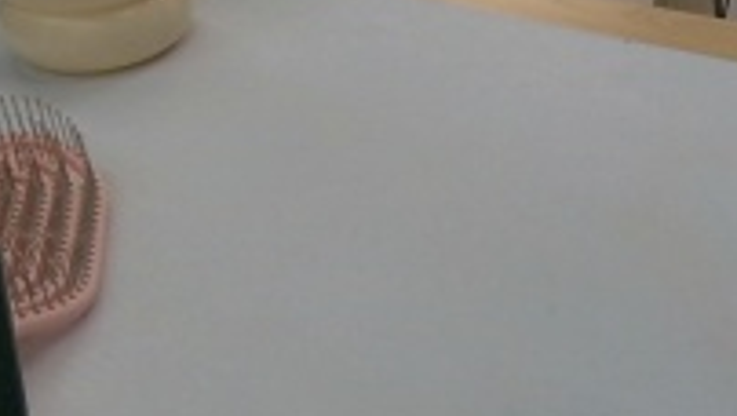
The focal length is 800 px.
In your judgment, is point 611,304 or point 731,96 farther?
point 731,96

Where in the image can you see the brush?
[5,228]

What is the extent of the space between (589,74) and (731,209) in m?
0.119

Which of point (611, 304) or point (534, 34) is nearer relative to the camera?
point (611, 304)

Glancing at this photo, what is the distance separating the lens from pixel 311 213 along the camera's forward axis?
313mm

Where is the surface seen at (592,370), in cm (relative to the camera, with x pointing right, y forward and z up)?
(6.9, 24.3, -5.0)

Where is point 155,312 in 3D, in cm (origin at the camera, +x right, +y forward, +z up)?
(-7.3, 26.8, -3.6)

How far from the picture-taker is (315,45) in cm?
43.5

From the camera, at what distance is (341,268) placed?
286 millimetres

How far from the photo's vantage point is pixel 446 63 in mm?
416

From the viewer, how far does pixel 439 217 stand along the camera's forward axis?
1.013ft

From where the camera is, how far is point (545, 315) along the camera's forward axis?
26.3cm

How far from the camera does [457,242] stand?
0.296 meters

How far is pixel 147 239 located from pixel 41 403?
82mm

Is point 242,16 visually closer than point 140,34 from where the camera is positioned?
No

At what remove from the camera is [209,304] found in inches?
10.67

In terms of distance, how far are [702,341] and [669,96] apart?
0.538ft

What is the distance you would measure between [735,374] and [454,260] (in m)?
0.099
